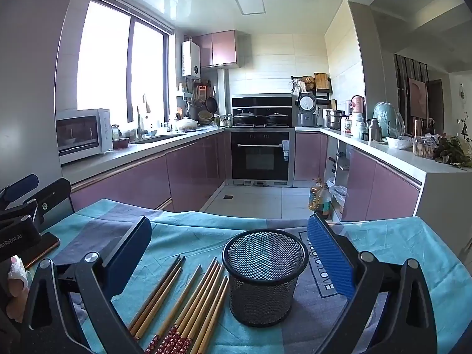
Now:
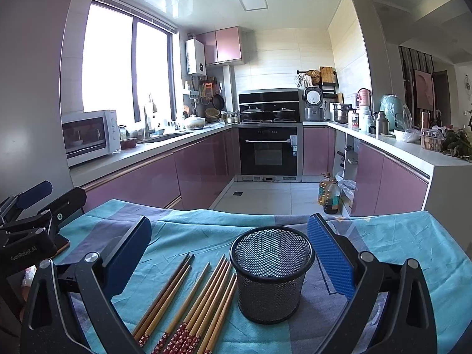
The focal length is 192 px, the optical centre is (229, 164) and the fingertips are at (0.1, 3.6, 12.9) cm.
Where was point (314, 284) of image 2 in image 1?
[306, 288]
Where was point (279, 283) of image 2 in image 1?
[272, 286]
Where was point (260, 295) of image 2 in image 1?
[252, 297]
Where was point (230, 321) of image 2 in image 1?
[221, 324]
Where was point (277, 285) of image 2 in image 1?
[270, 288]
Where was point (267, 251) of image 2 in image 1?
[259, 254]
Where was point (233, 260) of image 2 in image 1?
[226, 262]
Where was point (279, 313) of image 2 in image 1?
[271, 316]
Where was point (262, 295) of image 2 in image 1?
[254, 297]
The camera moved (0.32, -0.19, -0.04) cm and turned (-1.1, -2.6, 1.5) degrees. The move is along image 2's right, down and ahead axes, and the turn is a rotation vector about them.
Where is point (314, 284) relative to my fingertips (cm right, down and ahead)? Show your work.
Match in image 1: (306, 288)
Lens distortion: too large to triangulate
Depth ≈ 21.6 cm
Right of the camera ≈ 12.3 cm
Down from the camera ≈ 17.4 cm
From the fingertips = (right, down, depth) - fingertips = (12.3, 17.4, 21.6) - (0.1, 3.6, 12.9) = (12.2, 13.8, 8.7) cm
Between the fingers? no
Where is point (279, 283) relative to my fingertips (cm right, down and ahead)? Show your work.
Match in image 1: (272, 286)
Lens distortion: too large to triangulate
Depth ≈ 14.1 cm
Right of the camera ≈ 4.5 cm
Down from the camera ≈ 10.5 cm
From the fingertips = (right, down, depth) - fingertips = (4.5, 10.5, 14.1) - (0.1, 3.6, 12.9) = (4.4, 6.9, 1.2) cm
Between the fingers? no
